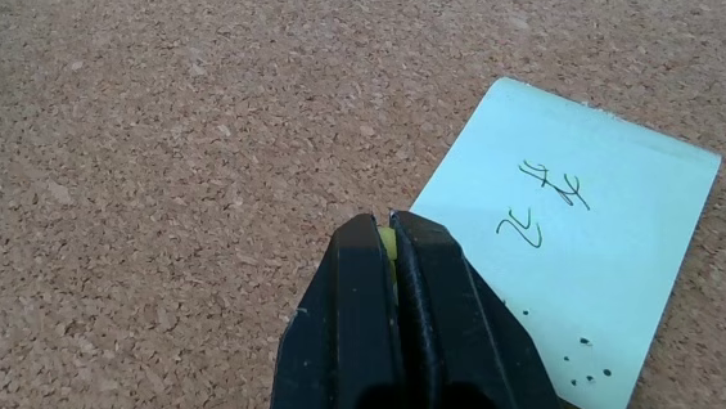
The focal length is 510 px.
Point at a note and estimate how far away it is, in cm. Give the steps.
Pixel: (572, 203)
Opposite edges: (419, 196), (670, 292)
Apparent span = √((670 − 419)² + (292 − 196)²) = 269 px
Real span ≈ 5.3 cm
Depth = focal length × real span / apparent span = 510 × 5.3 / 269 = 10.0 cm
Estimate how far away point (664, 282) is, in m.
0.10
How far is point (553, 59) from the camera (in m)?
0.14
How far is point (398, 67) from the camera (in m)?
0.14
